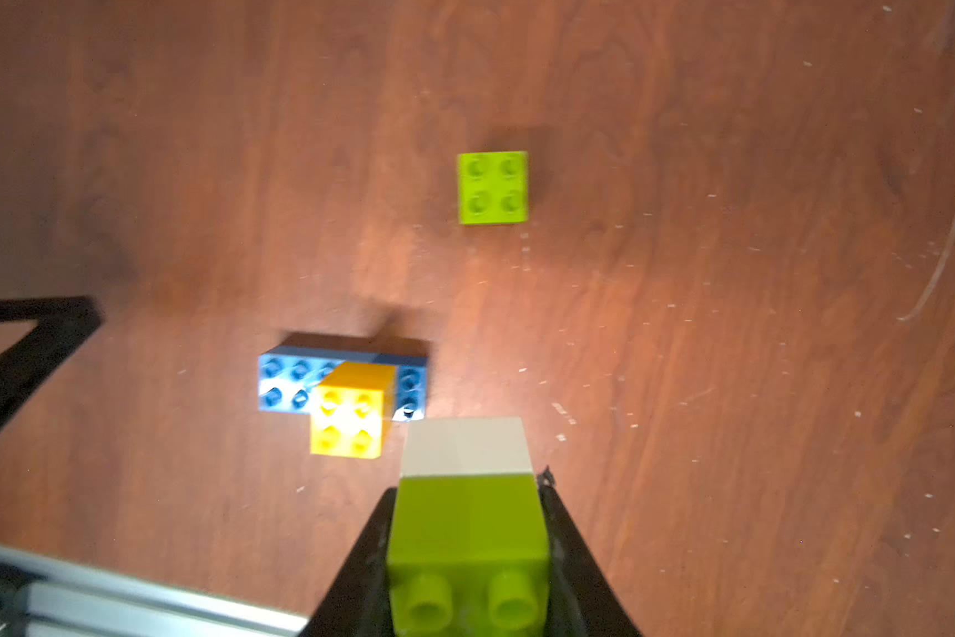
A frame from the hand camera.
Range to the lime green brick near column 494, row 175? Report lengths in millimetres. 178 millimeters
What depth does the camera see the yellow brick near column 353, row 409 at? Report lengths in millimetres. 175 millimeters
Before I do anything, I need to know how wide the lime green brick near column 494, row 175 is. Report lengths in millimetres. 33 millimeters
